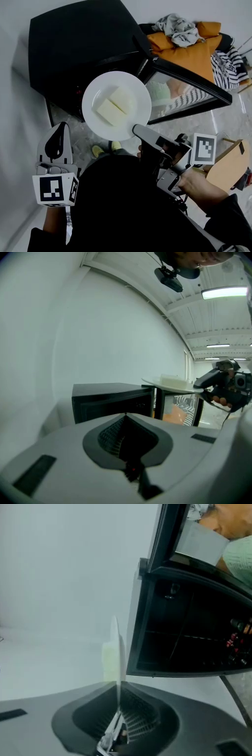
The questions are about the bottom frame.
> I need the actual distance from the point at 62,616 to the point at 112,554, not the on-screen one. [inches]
Looks like 24.8 in.
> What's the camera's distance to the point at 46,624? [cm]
Around 83.3 cm.
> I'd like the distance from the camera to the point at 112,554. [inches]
Roughly 23.4 in.
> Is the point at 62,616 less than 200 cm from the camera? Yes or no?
Yes
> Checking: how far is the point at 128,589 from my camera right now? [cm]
Close to 70.1 cm.
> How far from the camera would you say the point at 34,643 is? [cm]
93.0 cm, roughly.
